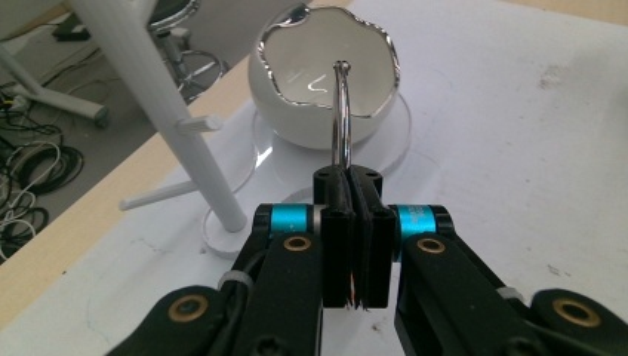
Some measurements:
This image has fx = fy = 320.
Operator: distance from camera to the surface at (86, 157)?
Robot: around 127.7 cm
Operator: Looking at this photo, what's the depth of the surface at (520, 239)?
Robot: around 26.2 cm
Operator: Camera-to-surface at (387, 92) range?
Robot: around 28.2 cm
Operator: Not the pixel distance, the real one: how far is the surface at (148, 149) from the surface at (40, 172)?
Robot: around 123.0 cm
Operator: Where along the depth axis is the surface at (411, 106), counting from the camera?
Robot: around 35.8 cm
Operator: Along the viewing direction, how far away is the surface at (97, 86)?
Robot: around 152.3 cm
